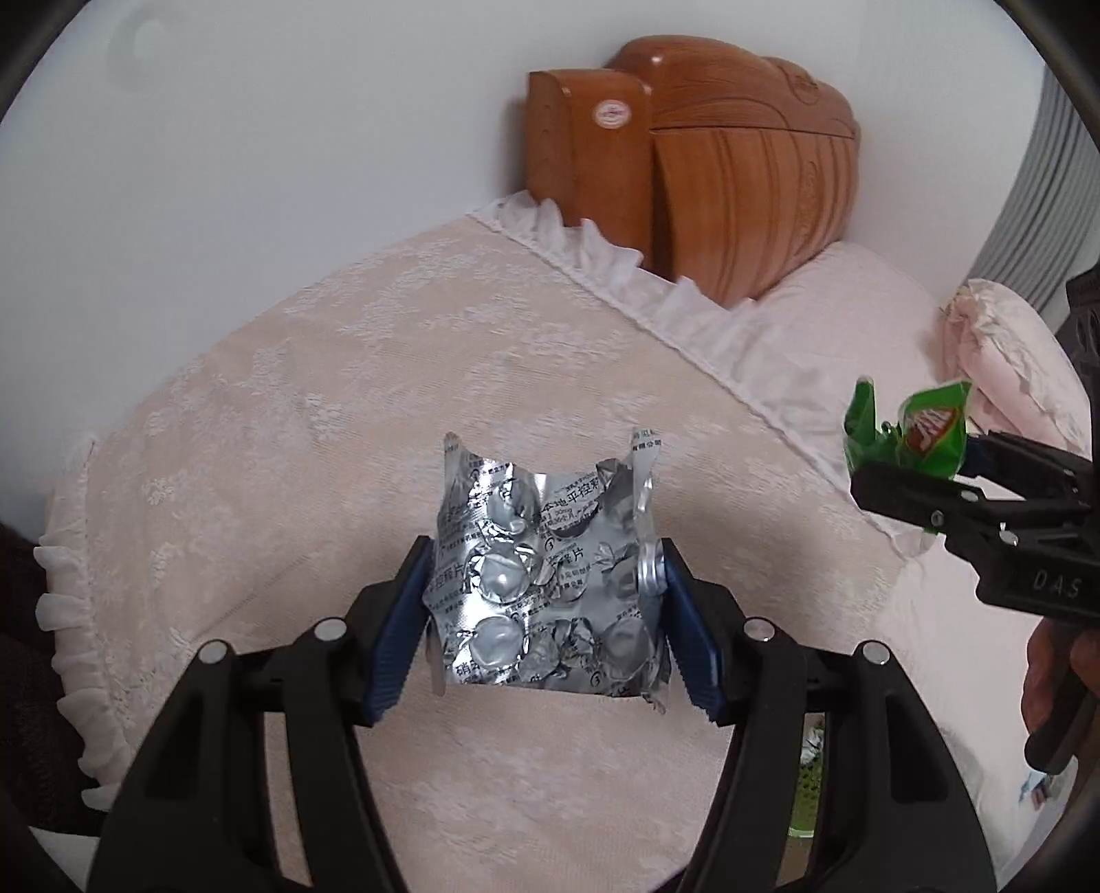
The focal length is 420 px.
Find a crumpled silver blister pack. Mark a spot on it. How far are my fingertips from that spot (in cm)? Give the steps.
Where the fingertips would meet: pixel (541, 557), depth ≈ 13.1 cm
Crumpled silver blister pack: pixel (551, 571), depth ≈ 10.5 cm
Forward = object depth - fingertip depth = 10.5 - 13.1 = -2.6 cm
Right of the fingertips ≈ 0.3 cm
Down from the fingertips ≈ -0.3 cm
Total distance = √(forward² + right² + down²) = √((-2.6)² + 0.3² + (-0.3)²) = 2.6 cm
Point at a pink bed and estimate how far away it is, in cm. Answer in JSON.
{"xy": [860, 330], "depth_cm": 86.0}
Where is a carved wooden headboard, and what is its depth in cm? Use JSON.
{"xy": [729, 159], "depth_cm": 50.3}
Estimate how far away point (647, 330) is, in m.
0.347
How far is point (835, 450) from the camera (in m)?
0.269
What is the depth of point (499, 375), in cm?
32.1
